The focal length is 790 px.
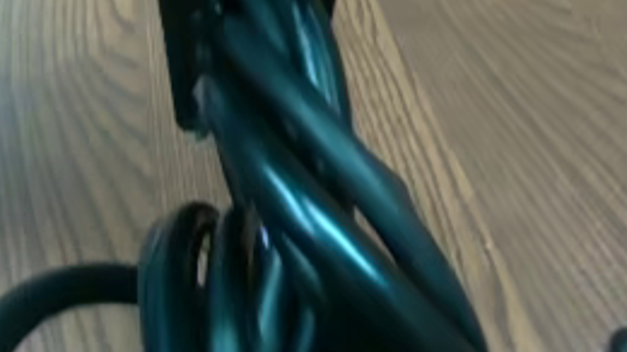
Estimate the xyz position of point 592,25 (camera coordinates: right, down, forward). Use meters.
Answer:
(0.180, -0.098, 0.512)

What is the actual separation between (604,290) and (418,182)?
0.337 ft

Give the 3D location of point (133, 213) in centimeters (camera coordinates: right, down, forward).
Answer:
(-9.4, 1.9, 40.8)

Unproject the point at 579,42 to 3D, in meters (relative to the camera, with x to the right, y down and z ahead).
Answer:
(0.168, -0.086, 0.501)

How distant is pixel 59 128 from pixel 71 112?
0.014 metres

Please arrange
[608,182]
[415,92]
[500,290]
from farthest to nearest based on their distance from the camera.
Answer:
[415,92] > [608,182] > [500,290]

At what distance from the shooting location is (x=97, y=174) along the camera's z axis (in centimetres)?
42.3

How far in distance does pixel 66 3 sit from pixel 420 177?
267 mm

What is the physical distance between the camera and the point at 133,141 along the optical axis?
1.439ft

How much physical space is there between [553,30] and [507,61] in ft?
0.155

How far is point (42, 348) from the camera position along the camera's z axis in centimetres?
36.1

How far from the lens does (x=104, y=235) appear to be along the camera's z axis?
0.398m

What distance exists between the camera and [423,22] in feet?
1.669

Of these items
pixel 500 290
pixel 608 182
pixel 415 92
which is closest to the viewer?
pixel 500 290

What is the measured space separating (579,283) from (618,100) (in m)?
0.134

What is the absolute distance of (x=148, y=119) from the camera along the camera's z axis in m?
0.450

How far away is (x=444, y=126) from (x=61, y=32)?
25.1 cm

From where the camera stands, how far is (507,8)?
1.707 feet

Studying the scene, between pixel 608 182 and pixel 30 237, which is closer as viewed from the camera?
pixel 30 237

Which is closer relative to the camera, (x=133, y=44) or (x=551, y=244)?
(x=551, y=244)

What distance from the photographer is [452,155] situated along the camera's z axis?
44.0cm

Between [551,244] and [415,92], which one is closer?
[551,244]

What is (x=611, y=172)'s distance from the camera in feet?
1.432
